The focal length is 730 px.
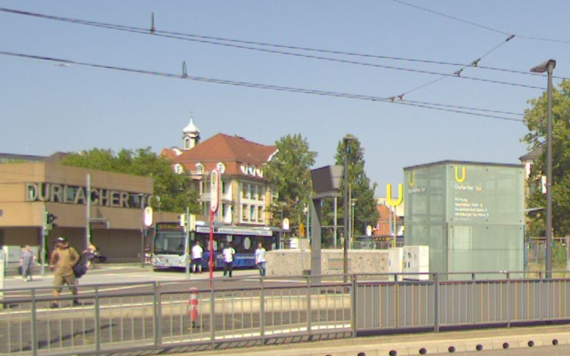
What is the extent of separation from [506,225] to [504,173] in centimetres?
208

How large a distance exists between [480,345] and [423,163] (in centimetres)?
1455

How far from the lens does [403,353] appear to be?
1025 centimetres

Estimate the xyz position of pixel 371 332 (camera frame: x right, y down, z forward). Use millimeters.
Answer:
(1312, 2268, 11008)

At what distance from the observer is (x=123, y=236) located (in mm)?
70623

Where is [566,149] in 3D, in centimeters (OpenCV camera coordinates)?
(3058, -313, 7538)

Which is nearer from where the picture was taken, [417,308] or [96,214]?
[417,308]

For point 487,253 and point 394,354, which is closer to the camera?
point 394,354

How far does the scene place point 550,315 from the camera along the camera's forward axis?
41.1 ft

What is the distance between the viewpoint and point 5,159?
203 ft

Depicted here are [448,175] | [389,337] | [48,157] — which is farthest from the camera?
[48,157]

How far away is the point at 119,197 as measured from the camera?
2682 inches

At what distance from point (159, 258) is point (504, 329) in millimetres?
36096

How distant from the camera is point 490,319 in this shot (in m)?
12.2

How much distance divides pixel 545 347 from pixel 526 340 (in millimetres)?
934

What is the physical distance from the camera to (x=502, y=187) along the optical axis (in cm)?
2479

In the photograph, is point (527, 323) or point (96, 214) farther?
point (96, 214)

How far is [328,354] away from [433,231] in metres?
14.8

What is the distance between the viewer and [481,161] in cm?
2447

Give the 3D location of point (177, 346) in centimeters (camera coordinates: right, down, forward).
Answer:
(-143, 222, 1040)

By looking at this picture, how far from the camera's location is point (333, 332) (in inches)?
436

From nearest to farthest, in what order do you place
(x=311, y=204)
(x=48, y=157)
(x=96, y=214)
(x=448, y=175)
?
(x=311, y=204) < (x=448, y=175) < (x=48, y=157) < (x=96, y=214)

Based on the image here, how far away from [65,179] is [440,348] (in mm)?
55477
